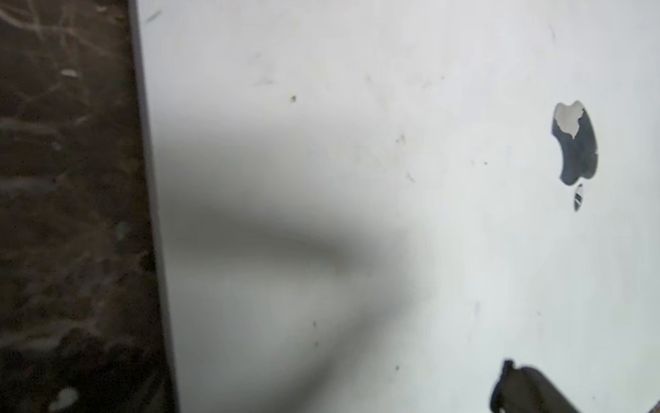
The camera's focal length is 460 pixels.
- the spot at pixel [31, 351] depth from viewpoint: 9.0 cm.
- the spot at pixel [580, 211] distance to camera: 17.4 cm.
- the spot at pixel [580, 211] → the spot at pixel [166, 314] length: 15.0 cm.
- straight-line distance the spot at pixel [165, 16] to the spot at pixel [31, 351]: 6.5 cm.
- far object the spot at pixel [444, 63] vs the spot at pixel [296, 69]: The spot at pixel [444, 63].
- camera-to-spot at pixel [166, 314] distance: 9.9 cm.
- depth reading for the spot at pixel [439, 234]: 13.2 cm.
